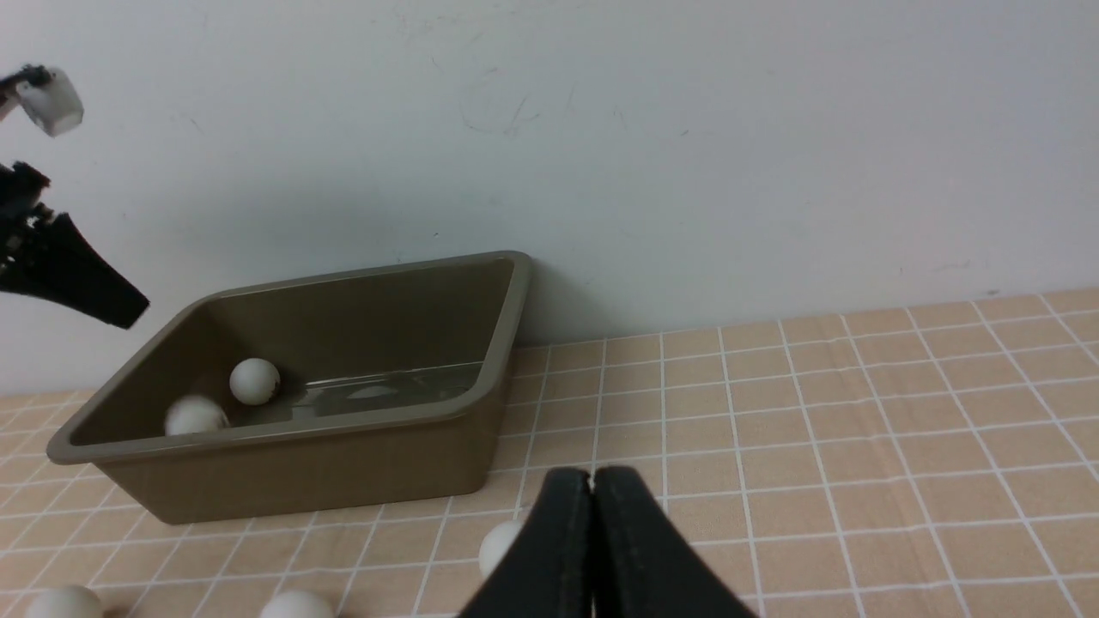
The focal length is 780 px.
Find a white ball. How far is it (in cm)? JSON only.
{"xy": [253, 380], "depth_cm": 65.4}
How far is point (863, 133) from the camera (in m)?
0.560
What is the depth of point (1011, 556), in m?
0.400
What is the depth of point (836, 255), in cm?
61.1
